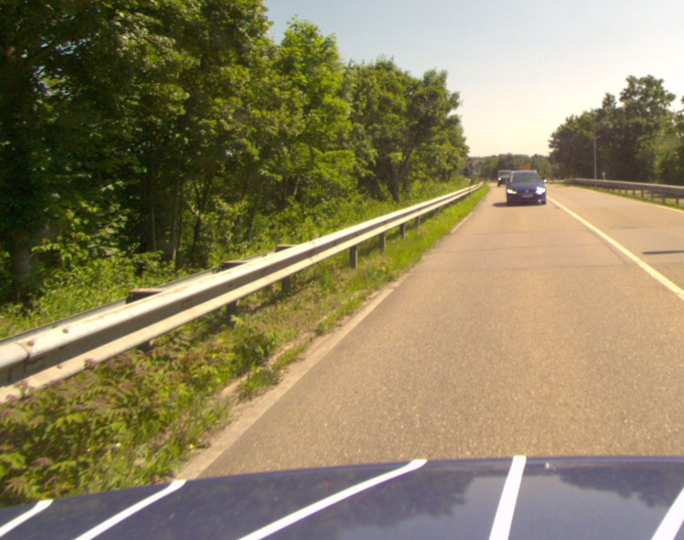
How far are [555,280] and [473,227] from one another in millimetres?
8051

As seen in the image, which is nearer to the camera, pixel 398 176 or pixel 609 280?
pixel 609 280

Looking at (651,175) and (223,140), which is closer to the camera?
(223,140)

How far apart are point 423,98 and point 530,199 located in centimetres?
991

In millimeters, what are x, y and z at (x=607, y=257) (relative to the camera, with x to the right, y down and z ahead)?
(5143, -113, 10354)

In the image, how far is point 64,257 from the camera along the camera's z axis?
861 centimetres

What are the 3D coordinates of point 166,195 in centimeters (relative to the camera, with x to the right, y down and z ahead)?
(-353, -169, 1400)

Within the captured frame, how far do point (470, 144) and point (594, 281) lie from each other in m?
66.3

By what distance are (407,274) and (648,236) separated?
7689 mm

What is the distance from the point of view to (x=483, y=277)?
8.84 metres

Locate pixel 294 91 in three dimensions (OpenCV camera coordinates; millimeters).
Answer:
(-1162, -4715, 15679)

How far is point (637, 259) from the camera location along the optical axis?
992 centimetres

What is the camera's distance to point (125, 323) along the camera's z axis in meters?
5.92

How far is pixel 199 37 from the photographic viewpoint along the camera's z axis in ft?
34.5

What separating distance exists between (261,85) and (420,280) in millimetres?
7407

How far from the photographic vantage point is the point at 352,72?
82.6 ft

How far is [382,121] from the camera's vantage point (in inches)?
1198

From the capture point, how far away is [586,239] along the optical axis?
13.3 metres

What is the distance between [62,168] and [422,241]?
20.6ft

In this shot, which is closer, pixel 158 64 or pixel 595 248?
pixel 158 64

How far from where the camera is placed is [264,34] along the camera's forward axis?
907 cm

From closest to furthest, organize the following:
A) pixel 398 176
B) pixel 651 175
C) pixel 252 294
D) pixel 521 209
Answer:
pixel 252 294 < pixel 521 209 < pixel 398 176 < pixel 651 175

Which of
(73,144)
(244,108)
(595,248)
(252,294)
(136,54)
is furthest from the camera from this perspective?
(244,108)
